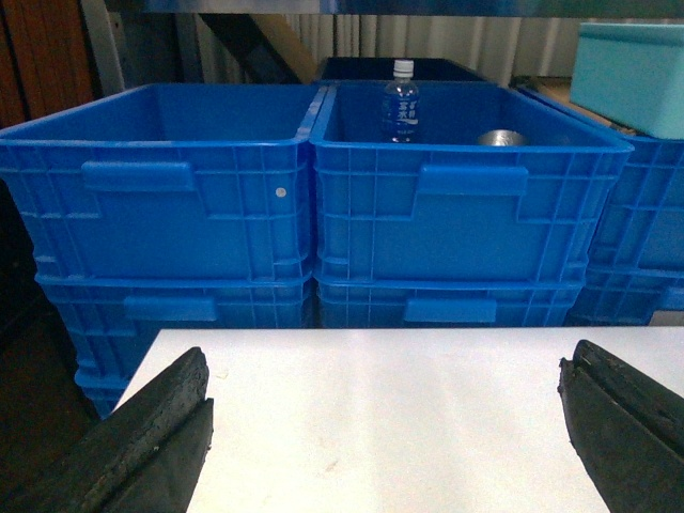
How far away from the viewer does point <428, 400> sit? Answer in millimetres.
408 mm
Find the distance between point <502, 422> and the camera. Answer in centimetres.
39 cm
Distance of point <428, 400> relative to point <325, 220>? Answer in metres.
0.21 m
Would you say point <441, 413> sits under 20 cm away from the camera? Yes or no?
no
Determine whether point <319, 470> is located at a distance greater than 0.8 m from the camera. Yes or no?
no
